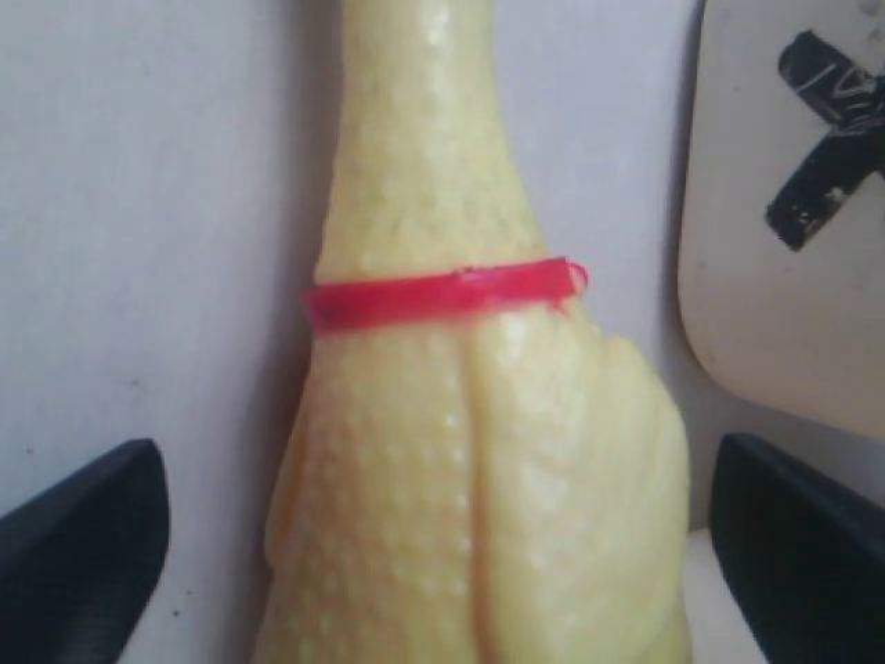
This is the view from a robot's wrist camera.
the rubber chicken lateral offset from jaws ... 0.5 cm to the right
